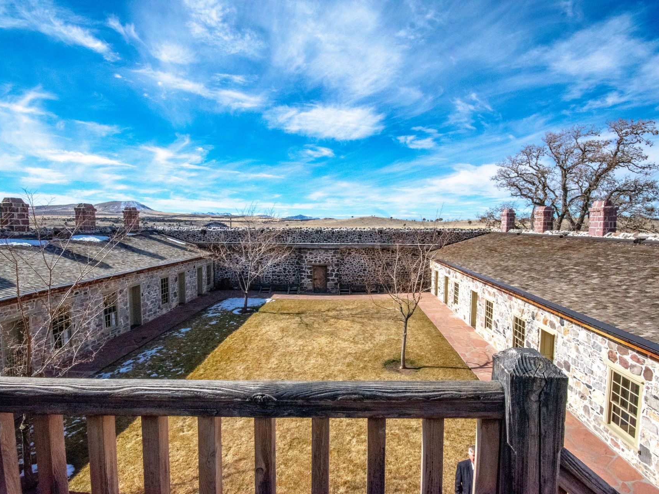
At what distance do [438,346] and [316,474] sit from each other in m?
10.7

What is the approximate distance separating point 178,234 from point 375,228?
1333cm

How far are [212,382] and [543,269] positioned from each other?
1080cm

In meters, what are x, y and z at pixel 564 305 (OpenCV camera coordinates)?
(4.98, 1.25, 6.73)

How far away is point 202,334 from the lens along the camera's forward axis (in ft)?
42.0

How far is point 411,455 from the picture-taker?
6.14 m

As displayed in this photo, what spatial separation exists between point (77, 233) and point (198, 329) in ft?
26.3

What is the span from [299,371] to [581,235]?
38.2 feet

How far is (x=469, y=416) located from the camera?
1259 mm

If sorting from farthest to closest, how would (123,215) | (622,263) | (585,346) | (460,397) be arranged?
1. (123,215)
2. (622,263)
3. (585,346)
4. (460,397)

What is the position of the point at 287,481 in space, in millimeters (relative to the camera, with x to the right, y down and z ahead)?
(-702, 4000, 5637)

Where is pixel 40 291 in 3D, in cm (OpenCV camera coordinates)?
(-748, 117, 888)

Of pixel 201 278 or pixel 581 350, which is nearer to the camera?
pixel 581 350

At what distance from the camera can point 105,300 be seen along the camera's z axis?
12.0m

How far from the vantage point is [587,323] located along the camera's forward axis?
602 cm

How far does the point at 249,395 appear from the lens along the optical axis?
1393mm

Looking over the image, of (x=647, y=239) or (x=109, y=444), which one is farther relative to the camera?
(x=647, y=239)

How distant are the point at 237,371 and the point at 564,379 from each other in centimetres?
971

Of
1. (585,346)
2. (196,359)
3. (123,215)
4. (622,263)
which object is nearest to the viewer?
(585,346)

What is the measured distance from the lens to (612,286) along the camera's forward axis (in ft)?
23.1

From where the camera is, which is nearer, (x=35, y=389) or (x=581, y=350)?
(x=35, y=389)

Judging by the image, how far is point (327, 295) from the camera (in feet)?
66.1

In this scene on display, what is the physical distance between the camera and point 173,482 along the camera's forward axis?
5.78 m
